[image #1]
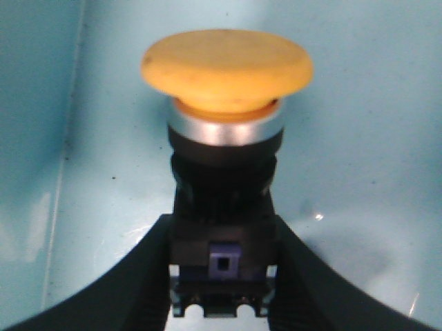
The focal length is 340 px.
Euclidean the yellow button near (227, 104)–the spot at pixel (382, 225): 11.4 centimetres
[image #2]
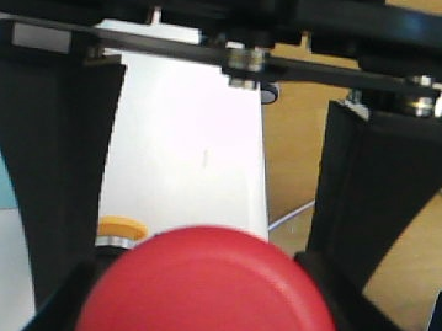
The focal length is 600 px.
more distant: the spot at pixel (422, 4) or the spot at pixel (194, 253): the spot at pixel (422, 4)
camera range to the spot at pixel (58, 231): 14.8 centimetres
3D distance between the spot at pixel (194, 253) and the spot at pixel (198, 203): 31.9 centimetres
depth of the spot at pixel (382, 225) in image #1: 15.6 centimetres
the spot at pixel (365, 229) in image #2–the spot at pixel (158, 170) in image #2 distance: 29.1 centimetres
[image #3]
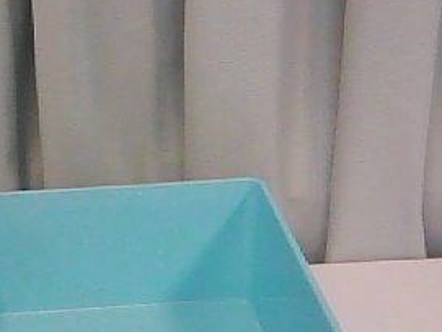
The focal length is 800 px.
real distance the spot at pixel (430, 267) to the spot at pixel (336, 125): 15.6 centimetres
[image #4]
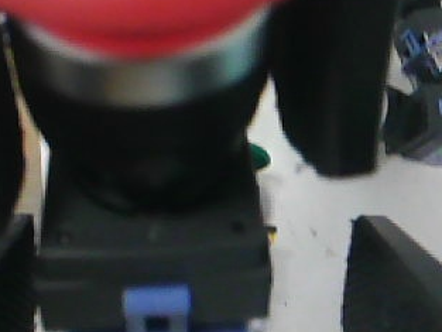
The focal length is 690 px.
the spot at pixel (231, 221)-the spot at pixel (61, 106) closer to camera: the spot at pixel (61, 106)
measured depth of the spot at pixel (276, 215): 36.2 centimetres
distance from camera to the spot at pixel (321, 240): 36.2 centimetres
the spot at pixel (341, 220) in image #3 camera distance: 66.6 centimetres
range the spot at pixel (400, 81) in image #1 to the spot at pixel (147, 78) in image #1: 11.3 centimetres
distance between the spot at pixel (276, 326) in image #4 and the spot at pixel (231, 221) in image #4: 25.3 centimetres
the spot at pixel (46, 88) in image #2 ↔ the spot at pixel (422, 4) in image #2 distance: 151.7 centimetres
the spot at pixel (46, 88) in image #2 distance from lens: 13.0 centimetres
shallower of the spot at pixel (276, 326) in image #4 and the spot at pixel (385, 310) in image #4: the spot at pixel (385, 310) in image #4
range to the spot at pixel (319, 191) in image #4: 37.4 centimetres
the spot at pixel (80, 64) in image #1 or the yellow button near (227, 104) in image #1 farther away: the spot at pixel (80, 64) in image #1
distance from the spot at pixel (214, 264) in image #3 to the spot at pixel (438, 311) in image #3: 17.5 centimetres
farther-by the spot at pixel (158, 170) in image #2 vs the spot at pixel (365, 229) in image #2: 28.1 centimetres
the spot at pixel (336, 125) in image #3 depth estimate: 63.9 centimetres
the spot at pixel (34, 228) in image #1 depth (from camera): 16.3 centimetres
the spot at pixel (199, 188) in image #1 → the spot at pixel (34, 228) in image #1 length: 11.4 centimetres
